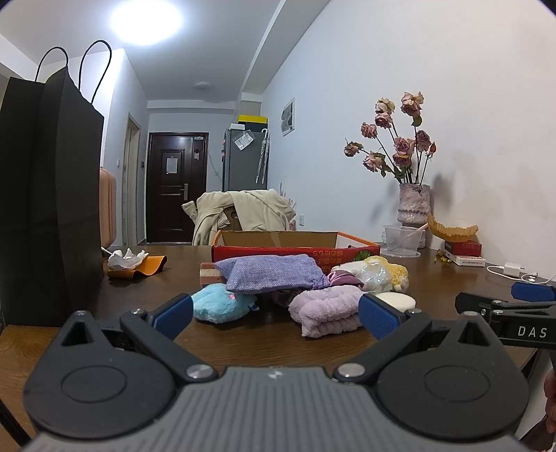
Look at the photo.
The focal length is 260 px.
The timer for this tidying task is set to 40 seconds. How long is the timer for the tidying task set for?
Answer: The timer is set for 40 seconds.
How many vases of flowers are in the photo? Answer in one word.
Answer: One
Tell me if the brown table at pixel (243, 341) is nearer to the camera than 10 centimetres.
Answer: no
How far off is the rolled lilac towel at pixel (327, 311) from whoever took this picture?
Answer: 27.5 centimetres
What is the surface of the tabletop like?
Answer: Brown wood grain
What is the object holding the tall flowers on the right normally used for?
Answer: It is used to hold and display flowers.
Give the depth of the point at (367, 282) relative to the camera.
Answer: 36.2 centimetres
